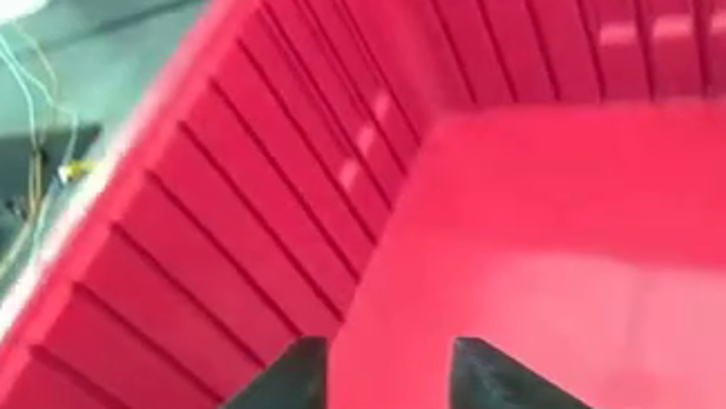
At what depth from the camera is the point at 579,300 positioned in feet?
1.414

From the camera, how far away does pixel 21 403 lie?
287 millimetres

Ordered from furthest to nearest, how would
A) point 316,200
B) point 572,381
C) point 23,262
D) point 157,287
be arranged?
point 23,262, point 316,200, point 572,381, point 157,287

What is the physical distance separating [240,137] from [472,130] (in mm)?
222

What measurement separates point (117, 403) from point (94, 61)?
3.548m

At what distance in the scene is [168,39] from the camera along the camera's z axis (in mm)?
3329

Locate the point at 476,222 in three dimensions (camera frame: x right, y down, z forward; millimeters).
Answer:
(77, 13, 502)

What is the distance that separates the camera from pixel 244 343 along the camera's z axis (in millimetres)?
402

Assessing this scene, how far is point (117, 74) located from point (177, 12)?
0.434m

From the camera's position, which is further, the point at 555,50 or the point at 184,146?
the point at 555,50

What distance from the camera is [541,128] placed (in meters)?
0.536

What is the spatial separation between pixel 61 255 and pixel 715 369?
12.70 inches

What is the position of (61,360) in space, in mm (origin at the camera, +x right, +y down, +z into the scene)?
(-131, 68, 303)

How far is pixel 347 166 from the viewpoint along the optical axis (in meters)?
0.490

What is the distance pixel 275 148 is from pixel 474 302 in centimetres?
15.8

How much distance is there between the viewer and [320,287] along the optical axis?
46.4cm

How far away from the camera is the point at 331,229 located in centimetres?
47.4

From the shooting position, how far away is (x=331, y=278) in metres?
0.474

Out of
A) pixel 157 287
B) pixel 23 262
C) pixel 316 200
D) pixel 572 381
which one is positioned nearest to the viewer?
pixel 157 287

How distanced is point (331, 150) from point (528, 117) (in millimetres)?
163

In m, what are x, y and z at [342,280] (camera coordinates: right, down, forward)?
(-0.014, 0.051, 0.485)

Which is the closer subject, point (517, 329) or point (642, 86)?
point (517, 329)
